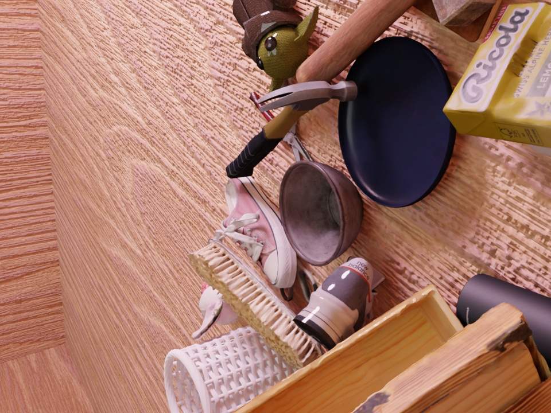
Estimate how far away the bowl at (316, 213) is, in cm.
72.8
